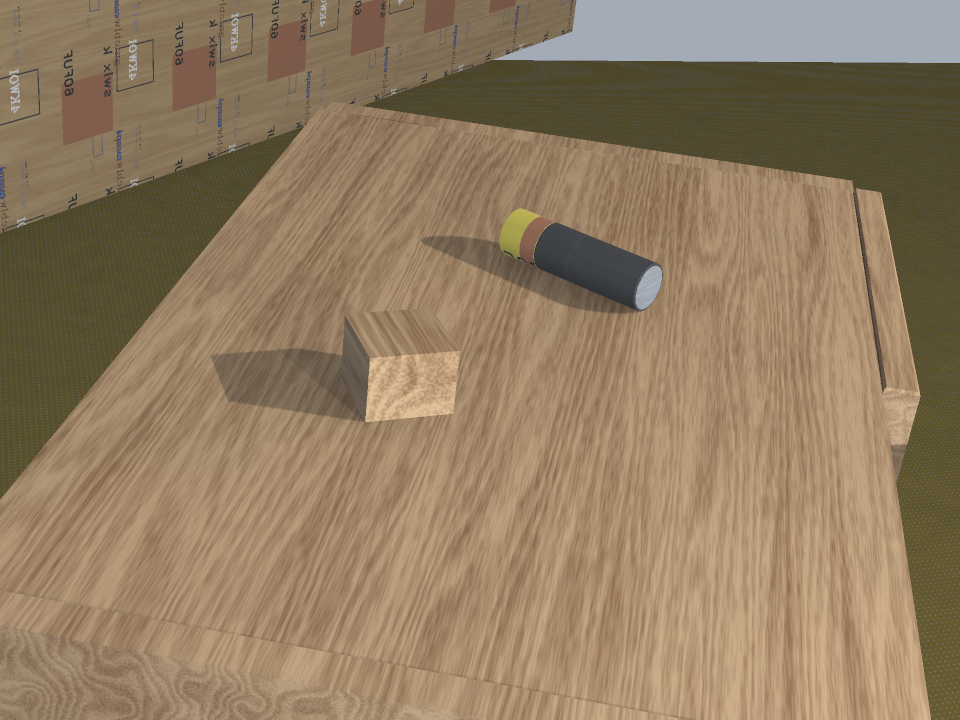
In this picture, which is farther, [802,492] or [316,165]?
[316,165]

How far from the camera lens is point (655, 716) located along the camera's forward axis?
40.1 cm

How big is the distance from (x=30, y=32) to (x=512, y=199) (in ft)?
10.227

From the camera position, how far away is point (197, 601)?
0.425 m

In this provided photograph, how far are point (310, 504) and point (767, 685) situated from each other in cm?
15.1

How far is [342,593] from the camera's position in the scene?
43.4 centimetres

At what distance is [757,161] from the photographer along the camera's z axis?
15.331 feet

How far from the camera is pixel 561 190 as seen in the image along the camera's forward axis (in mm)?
723

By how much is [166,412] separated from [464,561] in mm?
124

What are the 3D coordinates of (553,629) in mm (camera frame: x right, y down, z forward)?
(21, 77, 430)

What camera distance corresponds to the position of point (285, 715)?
15.95 inches

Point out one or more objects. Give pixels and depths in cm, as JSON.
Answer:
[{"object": "block", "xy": [399, 364], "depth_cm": 51.2}]

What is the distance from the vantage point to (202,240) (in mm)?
3770

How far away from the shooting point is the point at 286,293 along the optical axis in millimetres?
598

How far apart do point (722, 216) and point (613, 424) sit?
213 millimetres

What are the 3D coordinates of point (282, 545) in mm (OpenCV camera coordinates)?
(-59, 56, 452)

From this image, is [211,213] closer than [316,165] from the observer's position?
No
